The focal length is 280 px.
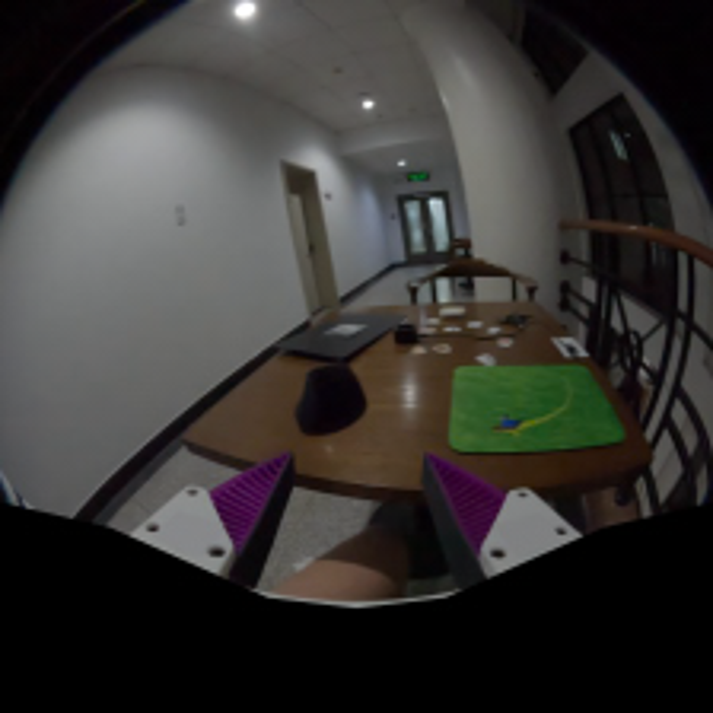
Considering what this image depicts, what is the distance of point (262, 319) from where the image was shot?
2.50 metres

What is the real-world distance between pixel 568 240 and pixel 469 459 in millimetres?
1646

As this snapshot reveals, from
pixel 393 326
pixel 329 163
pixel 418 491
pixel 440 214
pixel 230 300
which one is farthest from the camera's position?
pixel 440 214

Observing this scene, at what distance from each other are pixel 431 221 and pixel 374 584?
6.99 meters

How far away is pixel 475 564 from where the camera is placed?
0.06 meters

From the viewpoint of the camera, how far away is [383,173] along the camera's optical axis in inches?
217.78

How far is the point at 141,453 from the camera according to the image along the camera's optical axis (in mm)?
1275

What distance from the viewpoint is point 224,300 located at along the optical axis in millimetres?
2025

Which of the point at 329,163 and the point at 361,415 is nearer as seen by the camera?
the point at 361,415

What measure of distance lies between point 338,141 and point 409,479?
5.12 m

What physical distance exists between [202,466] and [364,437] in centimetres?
145.7

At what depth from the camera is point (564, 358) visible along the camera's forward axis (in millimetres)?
420

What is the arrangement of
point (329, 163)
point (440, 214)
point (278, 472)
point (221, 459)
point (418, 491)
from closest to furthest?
1. point (278, 472)
2. point (418, 491)
3. point (221, 459)
4. point (329, 163)
5. point (440, 214)

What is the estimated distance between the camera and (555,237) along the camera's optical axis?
1177mm

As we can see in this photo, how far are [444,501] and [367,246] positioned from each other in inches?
218.47

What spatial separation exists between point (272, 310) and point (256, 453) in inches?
97.38

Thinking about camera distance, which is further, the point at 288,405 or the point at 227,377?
the point at 227,377

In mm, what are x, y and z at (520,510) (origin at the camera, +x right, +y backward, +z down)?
(63, -81, 60)

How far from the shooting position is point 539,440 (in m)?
0.27

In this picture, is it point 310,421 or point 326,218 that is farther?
point 326,218

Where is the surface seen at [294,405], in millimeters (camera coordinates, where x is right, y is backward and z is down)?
(-102, -441, 82)

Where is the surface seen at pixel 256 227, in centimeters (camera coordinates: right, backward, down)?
(-93.8, -228.1, -119.1)

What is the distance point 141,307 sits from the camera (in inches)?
51.68
